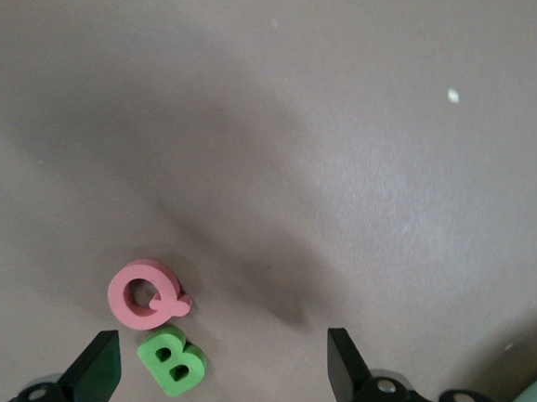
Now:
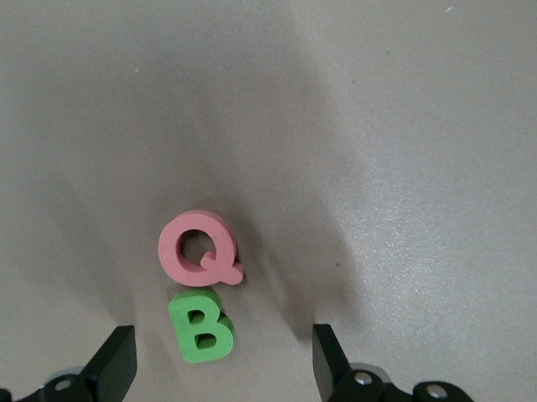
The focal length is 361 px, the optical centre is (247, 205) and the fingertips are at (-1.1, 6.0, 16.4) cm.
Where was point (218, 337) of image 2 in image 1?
[189, 365]
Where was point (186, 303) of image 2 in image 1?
[151, 344]
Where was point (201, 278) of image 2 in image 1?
[155, 319]
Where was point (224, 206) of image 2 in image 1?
[157, 251]
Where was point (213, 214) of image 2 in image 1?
[147, 261]
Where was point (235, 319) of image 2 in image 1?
[201, 344]
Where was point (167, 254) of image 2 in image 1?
[120, 308]
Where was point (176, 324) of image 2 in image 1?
[150, 366]
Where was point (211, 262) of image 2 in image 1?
[158, 302]
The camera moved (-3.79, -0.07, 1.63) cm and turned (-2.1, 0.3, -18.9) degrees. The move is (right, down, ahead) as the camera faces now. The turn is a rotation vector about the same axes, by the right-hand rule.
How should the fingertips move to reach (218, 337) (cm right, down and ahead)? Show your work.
Same point in image 1: (189, 365)
Lens distortion: small
Corrected for the turn = (189, 365) rotated by (2.1, -0.3, 18.9) degrees = (142, 323)
Parallax in x = 142 − 218 = -76 px
Pixels from centre = 142 − 247 = -105 px
Depth = (focal length × move right − pixels from centre × move ahead) / parallax = (361 × (-3.79) − (-105) × 1.63) / (-76) = (-1368.19 − (-171.15)) / (-76) = -1197.04 / (-76) = 15.8 cm
Right of the camera = (x − centre x) × depth / focal length = (218 − 247) × 15.8 / 361 = -1.3 cm
Down from the camera = (y − centre y) × depth / focal length = (337 − 205) × 15.8 / 361 = 5.8 cm
Offset = (right, down, depth) − fingertips = (-1.3, 5.8, 15.8) − (-1.1, 6.0, 16.4) = (-0.2, -0.2, -0.6) cm
If I closed now, would that point be between the fingertips? yes
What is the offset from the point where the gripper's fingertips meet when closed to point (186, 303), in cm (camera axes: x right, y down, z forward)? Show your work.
Same point in image 1: (151, 344)
Lens distortion: small
Corrected for the turn = (151, 344) rotated by (2.1, -0.3, 18.9) degrees = (113, 291)
Parallax in x = 113 − 186 = -73 px
Pixels from centre = 113 − 247 = -134 px
Depth = (focal length × move right − pixels from centre × move ahead) / parallax = (361 × (-3.79) − (-134) × 1.63) / (-73) = (-1368.19 − (-218.42)) / (-73) = -1149.77 / (-73) = 15.8 cm
Right of the camera = (x − centre x) × depth / focal length = (186 − 247) × 15.8 / 361 = -2.7 cm
Down from the camera = (y − centre y) × depth / focal length = (303 − 205) × 15.8 / 361 = 4.3 cm
Offset = (right, down, depth) − fingertips = (-2.7, 4.3, 15.8) − (-1.1, 6.0, 16.4) = (-1.6, -1.7, -0.6) cm
If I closed now, would that point be between the fingertips? maybe
